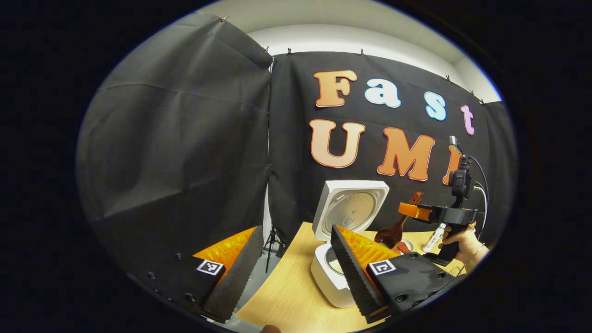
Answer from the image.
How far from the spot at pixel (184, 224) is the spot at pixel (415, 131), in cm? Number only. 119.1
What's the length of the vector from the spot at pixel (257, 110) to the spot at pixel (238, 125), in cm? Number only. 18.2
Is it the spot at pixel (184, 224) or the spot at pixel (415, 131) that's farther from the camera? spot at pixel (415, 131)
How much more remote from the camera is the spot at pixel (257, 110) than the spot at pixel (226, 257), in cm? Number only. 67.3
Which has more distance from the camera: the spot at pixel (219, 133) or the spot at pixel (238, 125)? spot at pixel (238, 125)
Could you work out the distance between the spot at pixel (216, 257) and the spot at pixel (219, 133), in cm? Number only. 58.2
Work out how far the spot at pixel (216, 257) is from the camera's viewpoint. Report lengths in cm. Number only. 7.9
